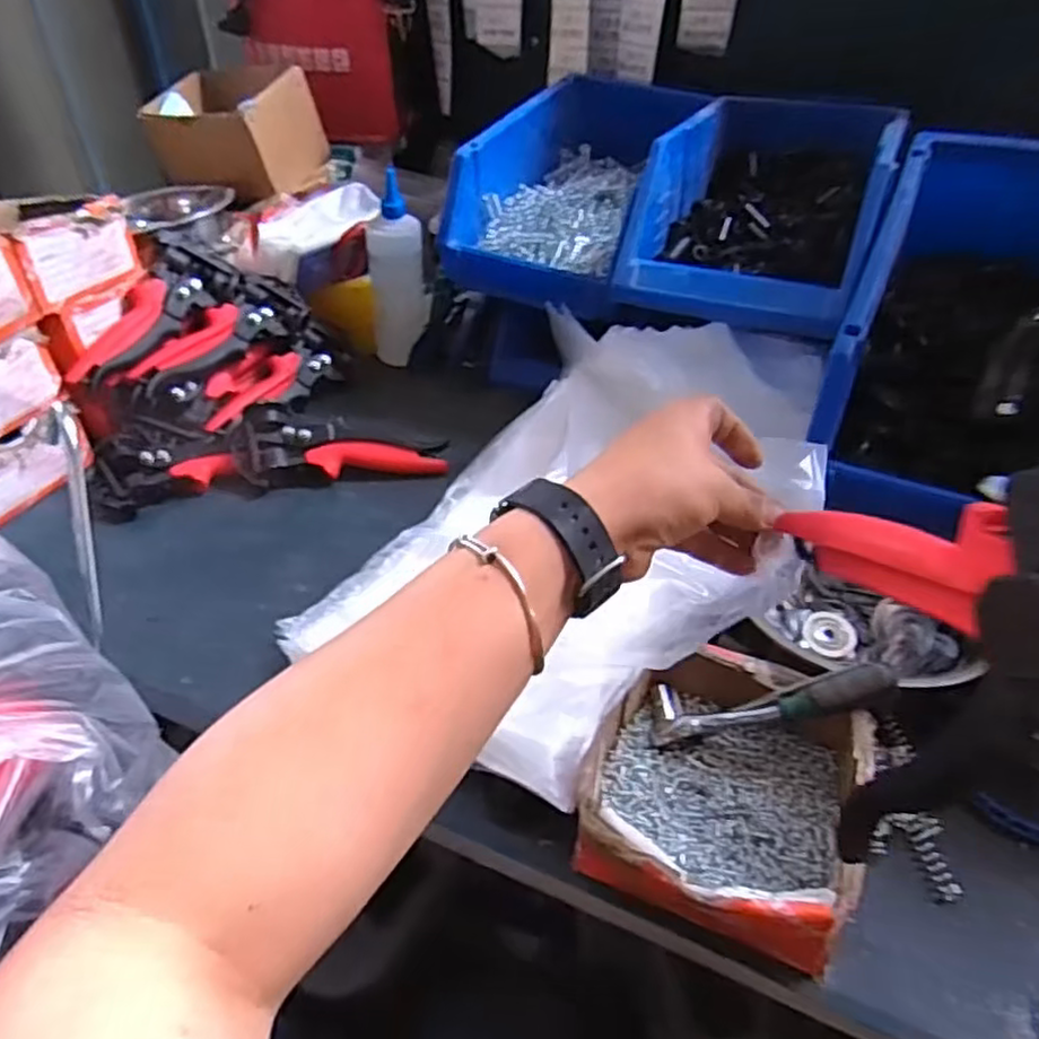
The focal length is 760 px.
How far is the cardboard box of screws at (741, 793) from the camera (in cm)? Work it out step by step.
Opposite edges: (586, 753), (865, 877)
Actual size ≈ 18.5 cm
Size in the image = √((865 - 586)² + (877 - 753)²) = 305 px
Depth = focal length · actual size / size in the image = 760 · 18.5 / 305 = 46.1 cm
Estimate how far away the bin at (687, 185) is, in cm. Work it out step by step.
Opposite edges: (643, 179), (874, 234)
Actual size ≈ 22.6 cm
Size in the image = √((874 - 643)² + (234 - 179)²) = 237 px
Depth = focal length · actual size / size in the image = 760 · 22.6 / 237 = 72.5 cm
